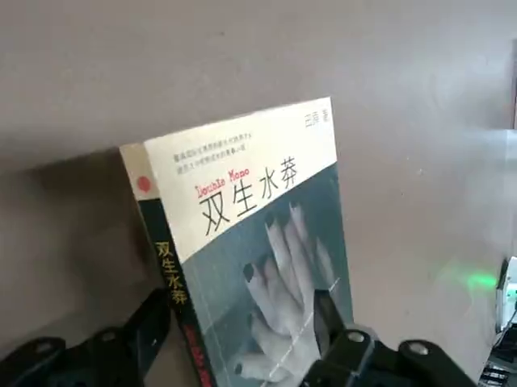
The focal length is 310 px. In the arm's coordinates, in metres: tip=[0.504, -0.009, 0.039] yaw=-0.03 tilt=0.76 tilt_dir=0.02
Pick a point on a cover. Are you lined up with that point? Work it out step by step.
Cover: pixel (258, 235)
Going straight down, the gripper lands at: (241, 298)
Error right in the image ≈ 0.017 m
Error up in the image ≈ 0.030 m
Image right, in the arm's axes = (cos(yaw), sin(yaw)) = (cos(-0.03), sin(-0.03)) = (1.000, -0.030)
Image up, in the arm's axes = (-sin(yaw), cos(yaw)) = (0.030, 1.000)
Move = error right × image right + error up × image up = 0.017 × (1.000, -0.030) + 0.030 × (0.030, 1.000) = (0.018, 0.029) m
Target = tip + move = (0.504, -0.009) + (0.018, 0.029) = (0.522, 0.020) m
Length of the move = √(0.018² + 0.029²) = 0.034 m
Lined up (within 0.02 m)? 0.034 ≥ 0.02, so no
